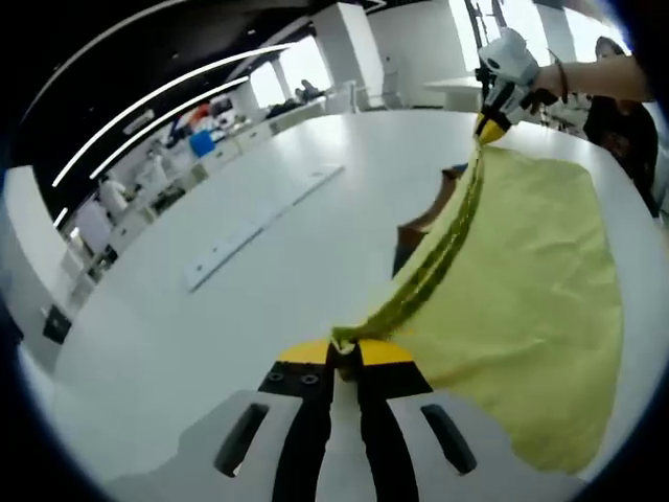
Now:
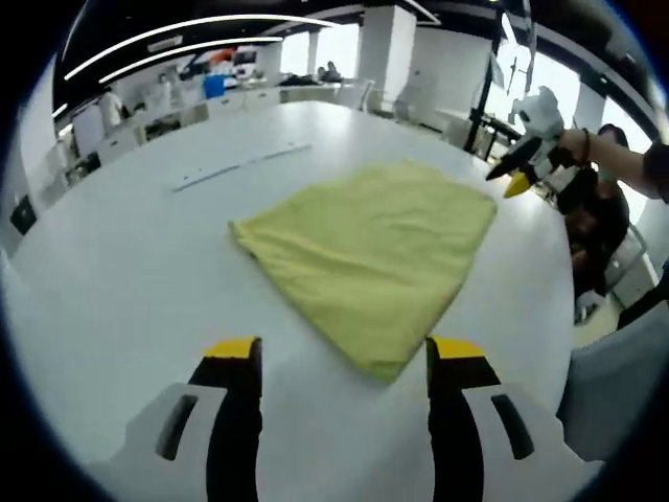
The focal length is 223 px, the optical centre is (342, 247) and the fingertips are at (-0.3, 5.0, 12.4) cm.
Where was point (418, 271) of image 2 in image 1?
[588, 315]
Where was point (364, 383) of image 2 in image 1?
out of view
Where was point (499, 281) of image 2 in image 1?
[638, 277]
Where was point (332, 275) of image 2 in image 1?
[520, 376]
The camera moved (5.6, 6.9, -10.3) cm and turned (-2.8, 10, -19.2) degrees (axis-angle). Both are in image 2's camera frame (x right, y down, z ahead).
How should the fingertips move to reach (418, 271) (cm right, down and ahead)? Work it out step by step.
Match in image 1: (588, 315)
Lens distortion: too large to triangulate
Estimated depth ~ 20.4 cm
Right of the camera ~ 7.3 cm
Down from the camera ~ 2.3 cm
Offset = (right, down, depth) - fingertips = (7.3, 2.3, 20.4) - (-0.3, 5.0, 12.4) = (7.6, -2.7, 8.0) cm
Between the fingers? no
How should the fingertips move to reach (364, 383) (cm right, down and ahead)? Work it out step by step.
Match in image 1: out of view, so can't triangulate
Estimated depth ~ 13.0 cm
Right of the camera ~ 1.5 cm
Down from the camera ~ 9.2 cm
Offset = (right, down, depth) - fingertips = (1.5, 9.2, 13.0) - (-0.3, 5.0, 12.4) = (1.8, 4.2, 0.6) cm
Between the fingers? no
